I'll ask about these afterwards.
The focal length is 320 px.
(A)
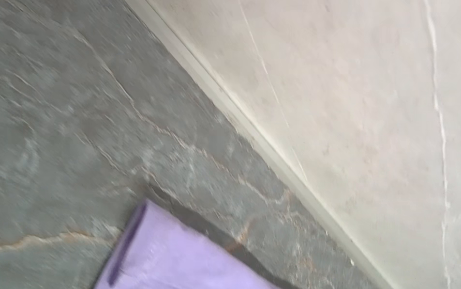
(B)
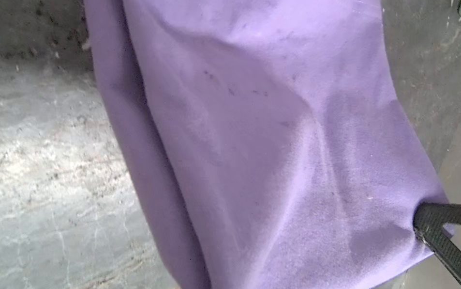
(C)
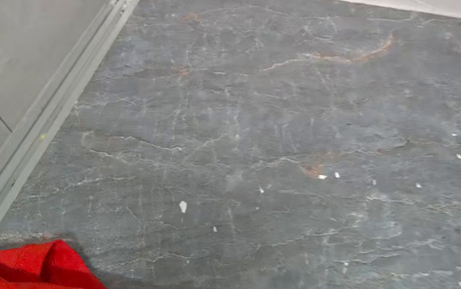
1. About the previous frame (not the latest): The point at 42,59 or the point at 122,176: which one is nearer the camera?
Of the point at 122,176 and the point at 42,59, the one nearer the lens is the point at 42,59.
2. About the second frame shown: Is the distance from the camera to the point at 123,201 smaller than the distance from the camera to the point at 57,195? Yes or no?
no
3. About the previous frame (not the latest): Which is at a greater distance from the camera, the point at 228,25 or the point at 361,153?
In terms of distance to the camera, between the point at 228,25 and the point at 361,153 the larger belongs to the point at 361,153.
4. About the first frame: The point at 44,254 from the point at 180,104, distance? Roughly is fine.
The point at 44,254 and the point at 180,104 sit about 5 inches from each other.
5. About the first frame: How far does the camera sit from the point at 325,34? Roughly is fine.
The camera sees the point at 325,34 at a depth of 8 inches.
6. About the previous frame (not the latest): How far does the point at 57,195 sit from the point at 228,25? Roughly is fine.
The actual distance between the point at 228,25 and the point at 57,195 is close to 5 inches.
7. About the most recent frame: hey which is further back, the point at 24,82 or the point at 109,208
Of the pair the point at 24,82 and the point at 109,208, the one farther out is the point at 24,82.
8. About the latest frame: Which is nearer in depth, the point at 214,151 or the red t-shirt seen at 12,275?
Between the point at 214,151 and the red t-shirt seen at 12,275, the one closer to the camera is the red t-shirt seen at 12,275.
